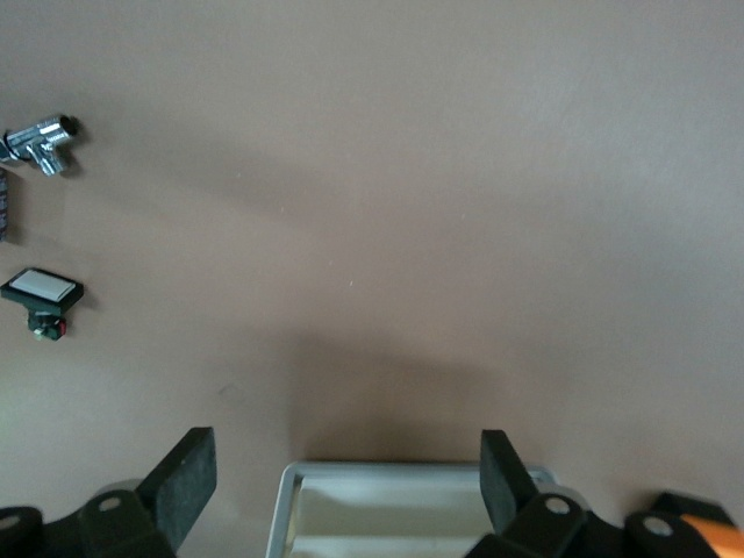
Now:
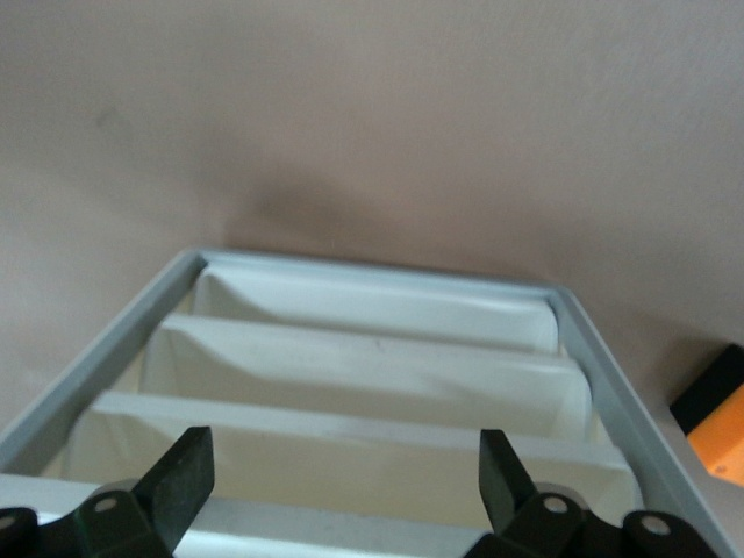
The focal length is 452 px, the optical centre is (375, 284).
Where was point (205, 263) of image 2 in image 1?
[300, 478]
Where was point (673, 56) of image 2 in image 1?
[601, 345]
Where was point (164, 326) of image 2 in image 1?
[294, 549]
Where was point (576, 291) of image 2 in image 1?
[556, 467]
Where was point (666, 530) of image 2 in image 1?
on the gripper
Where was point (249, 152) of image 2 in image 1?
[328, 404]
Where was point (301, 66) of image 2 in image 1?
[365, 358]
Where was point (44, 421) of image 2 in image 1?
out of view
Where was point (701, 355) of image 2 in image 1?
[647, 498]
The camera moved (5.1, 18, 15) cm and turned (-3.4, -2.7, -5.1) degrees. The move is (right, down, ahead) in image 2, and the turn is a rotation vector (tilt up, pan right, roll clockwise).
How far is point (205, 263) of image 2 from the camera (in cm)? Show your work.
Same point in image 1: (300, 478)
Lens distortion: small
With the camera's turn undone = (300, 478) rotated by (3.4, 2.7, 5.1) degrees = (308, 440)
Shift in y = 440 - 263 = 177 px
Pixels from centre = 440 - 284 = 156 px
Depth = (focal length · move down - pixels from centre · move ahead) / shift = (452 · 18 - 156 · 15) / 177 = (8136 - 2340) / 177 = 5796 / 177 = 32.7 cm
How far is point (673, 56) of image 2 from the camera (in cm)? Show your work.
Same point in image 1: (601, 345)
Lens distortion: small
With the camera's turn undone = (601, 345) rotated by (3.4, 2.7, 5.1) degrees = (621, 340)
Shift in y = 340 - 56 = 284 px
Pixels from centre = 340 - 284 = 56 px
Depth = (focal length · move down - pixels from centre · move ahead) / shift = (452 · 18 - 56 · 15) / 284 = (8136 - 840) / 284 = 7296 / 284 = 25.7 cm
